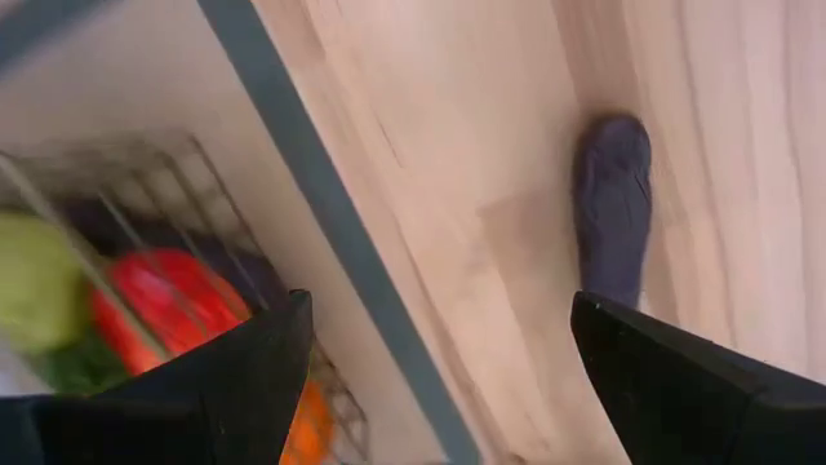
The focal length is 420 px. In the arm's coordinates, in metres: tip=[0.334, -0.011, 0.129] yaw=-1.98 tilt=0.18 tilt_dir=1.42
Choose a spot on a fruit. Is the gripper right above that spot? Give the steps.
Fruit: at (173, 289)
Spot straight below the gripper: (472, 176)
Gap right in the image: about -0.132 m
Gap up in the image: about -0.039 m
Image right, in the arm's axes = (cos(yaw), sin(yaw)) = (cos(-1.98), sin(-1.98)) = (-0.398, -0.917)
Image up, in the arm's axes = (-sin(yaw), cos(yaw)) = (0.917, -0.398)
Move = gap right * image right + gap up * image up = -0.132 * (-0.398, -0.917) + (-0.039) * (0.917, -0.398) = (0.017, 0.137) m
Goal = tip + move = (0.334, -0.011) + (0.017, 0.137) = (0.351, 0.126) m
Length of the move = sqrt(0.017^2 + 0.137^2) = 0.138 m
Lined up (within 0.02 m)? 0.138 >= 0.02, so no
